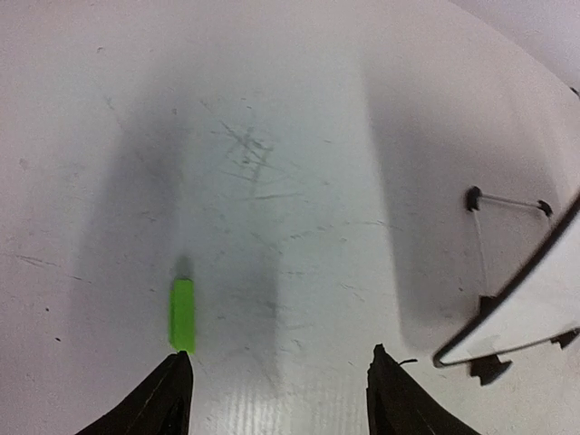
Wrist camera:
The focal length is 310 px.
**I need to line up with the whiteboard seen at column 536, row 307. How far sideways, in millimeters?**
Right 157 millimeters.

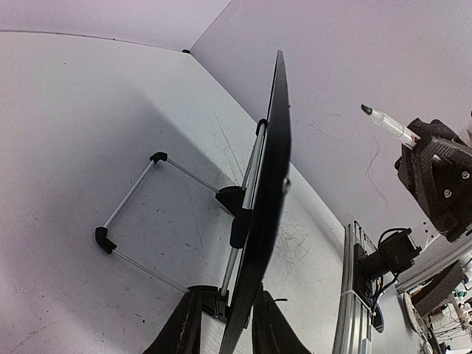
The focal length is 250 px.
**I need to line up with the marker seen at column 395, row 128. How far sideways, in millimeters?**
Right 94 millimeters.

